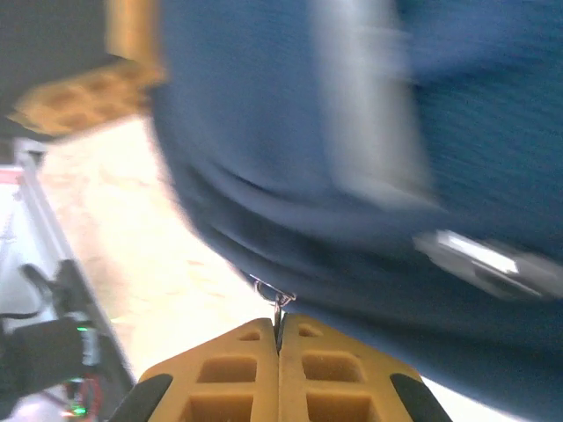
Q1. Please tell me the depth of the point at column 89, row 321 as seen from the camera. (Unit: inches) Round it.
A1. 14 in

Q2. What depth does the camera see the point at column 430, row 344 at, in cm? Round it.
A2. 12 cm

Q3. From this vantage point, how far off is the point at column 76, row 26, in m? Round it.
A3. 0.09 m

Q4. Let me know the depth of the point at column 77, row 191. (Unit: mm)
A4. 397 mm

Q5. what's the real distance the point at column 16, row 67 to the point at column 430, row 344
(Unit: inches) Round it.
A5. 6 in

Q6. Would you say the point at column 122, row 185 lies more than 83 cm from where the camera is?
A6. no

